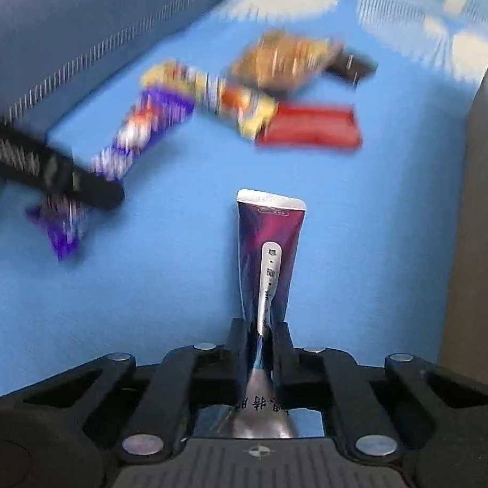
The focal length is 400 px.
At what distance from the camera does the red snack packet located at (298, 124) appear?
About 29.8 cm
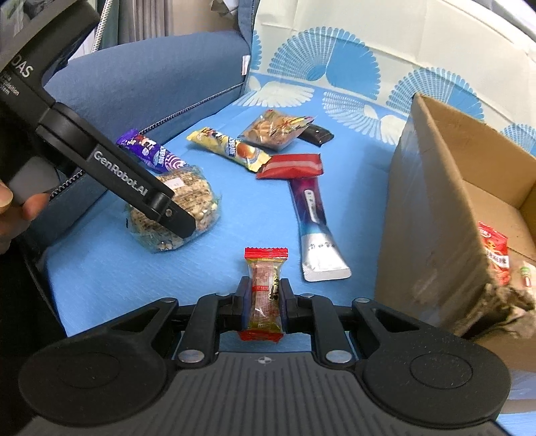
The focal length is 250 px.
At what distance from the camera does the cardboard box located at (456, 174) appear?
About 10.4 cm
